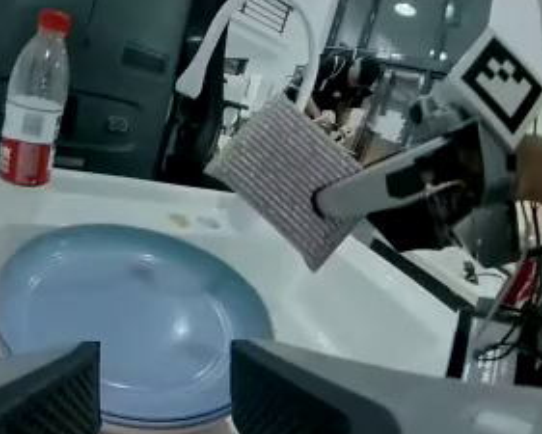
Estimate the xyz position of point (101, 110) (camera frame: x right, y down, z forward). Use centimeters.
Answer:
(-35.9, -23.8, 53.4)

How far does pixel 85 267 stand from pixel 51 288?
5.1 centimetres

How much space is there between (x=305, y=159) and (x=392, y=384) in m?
0.183

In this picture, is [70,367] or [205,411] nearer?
[70,367]

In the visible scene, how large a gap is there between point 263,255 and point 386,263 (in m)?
0.263

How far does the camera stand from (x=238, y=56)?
6962 millimetres

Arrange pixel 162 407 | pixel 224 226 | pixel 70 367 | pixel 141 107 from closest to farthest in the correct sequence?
pixel 70 367, pixel 162 407, pixel 224 226, pixel 141 107

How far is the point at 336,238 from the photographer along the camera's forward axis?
0.238m

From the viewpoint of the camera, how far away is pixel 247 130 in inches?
9.21

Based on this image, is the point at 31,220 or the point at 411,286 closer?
the point at 31,220

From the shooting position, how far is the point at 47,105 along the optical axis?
0.221 meters

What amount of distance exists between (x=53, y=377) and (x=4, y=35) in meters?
0.616

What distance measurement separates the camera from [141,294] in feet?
0.896

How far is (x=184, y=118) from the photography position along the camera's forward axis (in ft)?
3.166

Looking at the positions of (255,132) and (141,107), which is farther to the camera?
(141,107)

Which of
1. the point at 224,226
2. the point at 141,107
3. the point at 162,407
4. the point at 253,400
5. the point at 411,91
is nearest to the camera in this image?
the point at 253,400

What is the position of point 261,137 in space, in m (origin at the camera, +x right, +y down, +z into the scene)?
(-0.006, -0.064, 0.234)

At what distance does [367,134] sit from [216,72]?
5983 mm

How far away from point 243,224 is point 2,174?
37.6 centimetres

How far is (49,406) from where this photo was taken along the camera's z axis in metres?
0.059

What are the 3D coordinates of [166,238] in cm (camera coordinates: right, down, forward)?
(-12.9, 2.8, 34.9)

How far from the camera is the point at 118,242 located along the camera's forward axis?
0.307 meters

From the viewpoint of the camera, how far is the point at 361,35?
643.9 centimetres
